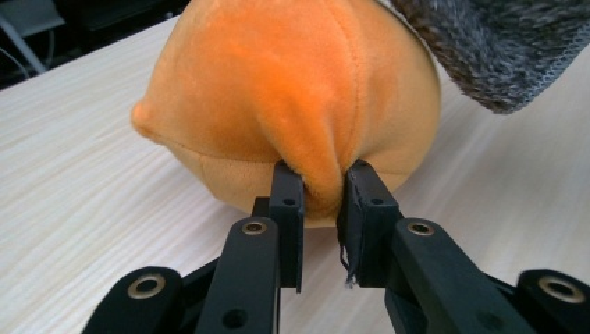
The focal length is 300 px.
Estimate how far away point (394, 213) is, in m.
0.074
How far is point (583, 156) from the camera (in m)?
0.192
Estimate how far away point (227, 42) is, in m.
0.085
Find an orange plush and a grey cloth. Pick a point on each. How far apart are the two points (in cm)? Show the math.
Orange plush: at (295, 81), depth: about 8.3 cm
Grey cloth: at (504, 45), depth: about 11.8 cm
Gap in the image plane: about 8.6 cm
Depth gap = 11.8 - 8.3 = 3.5 cm
Straight-line distance = sqrt(gap in the image plane^2 + depth gap^2) = sqrt(8.6^2 + 3.5^2) = 9.3 cm
